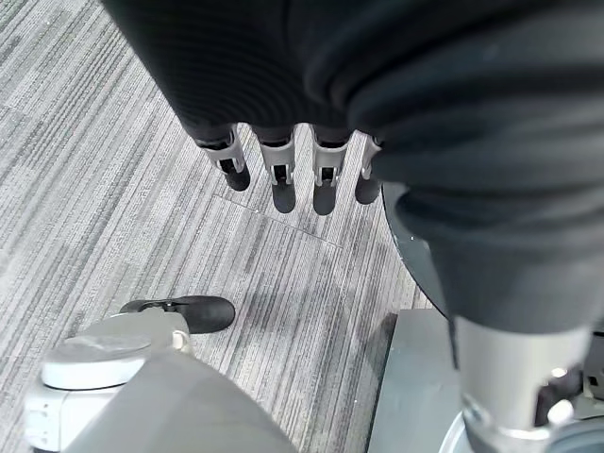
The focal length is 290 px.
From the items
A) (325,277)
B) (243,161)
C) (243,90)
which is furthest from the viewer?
(325,277)

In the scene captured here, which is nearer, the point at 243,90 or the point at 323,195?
the point at 243,90

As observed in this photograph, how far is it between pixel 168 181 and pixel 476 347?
584 millimetres

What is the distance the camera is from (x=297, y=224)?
0.609m

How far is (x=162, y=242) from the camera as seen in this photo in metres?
0.530

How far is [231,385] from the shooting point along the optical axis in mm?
179

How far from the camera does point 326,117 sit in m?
0.075

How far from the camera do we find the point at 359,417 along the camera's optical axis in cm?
58.1

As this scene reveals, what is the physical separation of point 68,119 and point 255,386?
58.2 centimetres

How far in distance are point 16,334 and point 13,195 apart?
22.3 cm

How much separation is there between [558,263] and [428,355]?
0.511 m

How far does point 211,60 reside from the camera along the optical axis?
0.063 metres

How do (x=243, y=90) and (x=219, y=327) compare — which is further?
(x=219, y=327)

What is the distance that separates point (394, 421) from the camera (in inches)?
19.99

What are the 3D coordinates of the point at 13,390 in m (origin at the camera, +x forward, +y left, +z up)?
(0.439, 0.445, -0.221)

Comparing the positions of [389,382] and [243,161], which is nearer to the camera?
[243,161]

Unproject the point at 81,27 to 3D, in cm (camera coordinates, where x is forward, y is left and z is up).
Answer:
(56.2, 43.5, 41.4)

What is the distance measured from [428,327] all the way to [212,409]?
0.471 m

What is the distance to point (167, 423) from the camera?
0.437 feet

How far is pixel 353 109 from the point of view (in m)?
0.060

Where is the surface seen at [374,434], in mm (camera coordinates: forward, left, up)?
(537, -118, -346)

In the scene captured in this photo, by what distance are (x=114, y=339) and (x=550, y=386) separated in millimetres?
248

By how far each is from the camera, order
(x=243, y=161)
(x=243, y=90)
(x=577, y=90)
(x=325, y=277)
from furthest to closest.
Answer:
(x=325, y=277) → (x=243, y=161) → (x=243, y=90) → (x=577, y=90)
